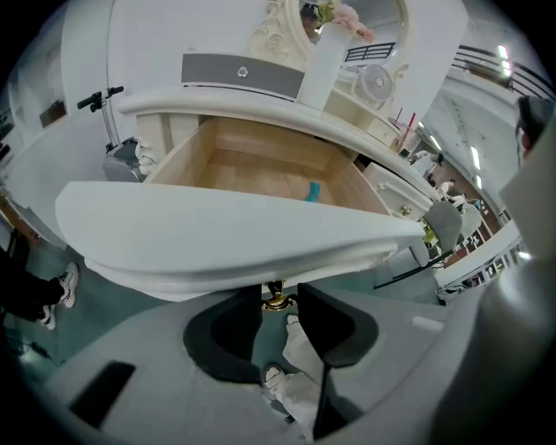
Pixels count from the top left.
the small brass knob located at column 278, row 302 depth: 10 centimeters
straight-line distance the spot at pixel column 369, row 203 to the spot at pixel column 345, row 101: 43 centimeters
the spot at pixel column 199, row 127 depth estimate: 17 centimeters
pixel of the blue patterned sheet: No blue patterned sheet in view
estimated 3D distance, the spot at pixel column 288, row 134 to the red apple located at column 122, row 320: No red apple visible
